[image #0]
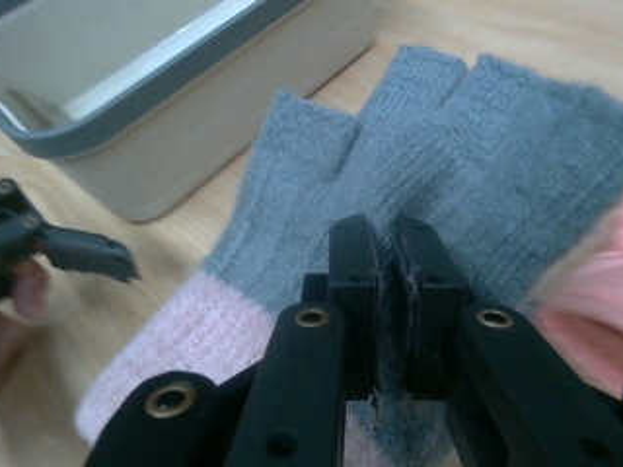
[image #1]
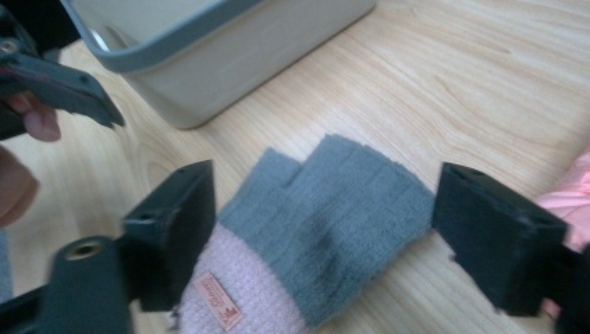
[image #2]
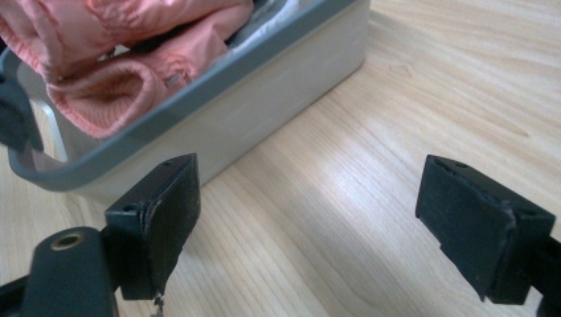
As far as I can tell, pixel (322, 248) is 183 millimetres from the camera.
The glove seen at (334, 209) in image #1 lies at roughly 190 millimetres from the camera.
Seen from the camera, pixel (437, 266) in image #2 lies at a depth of 163 millimetres.
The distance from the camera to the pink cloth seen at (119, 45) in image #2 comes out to 185 millimetres.
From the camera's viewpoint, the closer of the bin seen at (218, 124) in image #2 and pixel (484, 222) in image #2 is pixel (484, 222) in image #2.
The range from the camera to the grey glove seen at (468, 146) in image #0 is 117 millimetres.
